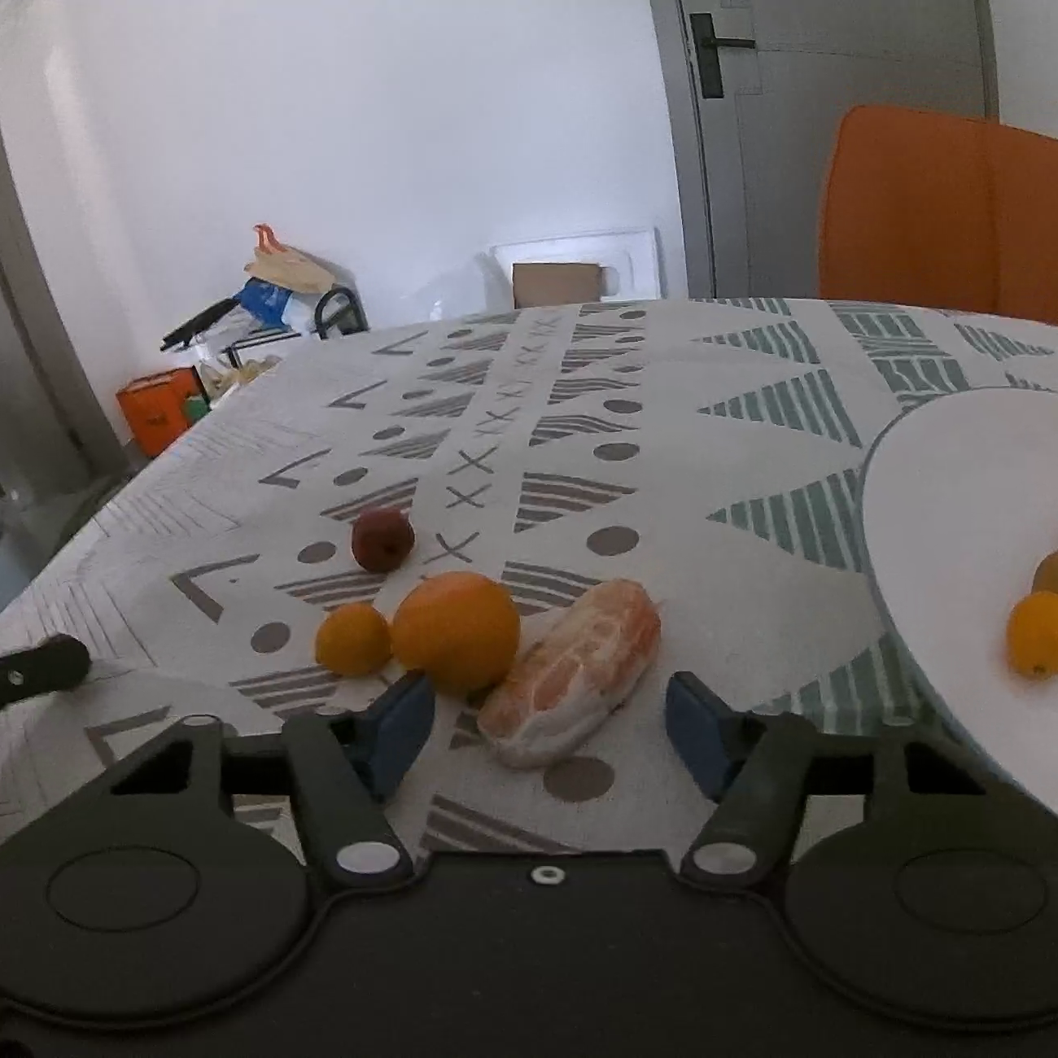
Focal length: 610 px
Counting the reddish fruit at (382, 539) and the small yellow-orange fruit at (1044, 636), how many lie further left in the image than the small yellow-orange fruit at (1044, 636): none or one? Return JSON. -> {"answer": "one"}
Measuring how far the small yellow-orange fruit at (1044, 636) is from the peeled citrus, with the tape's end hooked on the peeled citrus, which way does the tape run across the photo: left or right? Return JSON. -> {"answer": "right"}
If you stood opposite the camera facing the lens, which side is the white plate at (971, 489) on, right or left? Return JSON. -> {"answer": "left"}
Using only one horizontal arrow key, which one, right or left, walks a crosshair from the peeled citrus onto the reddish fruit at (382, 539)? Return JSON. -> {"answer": "left"}
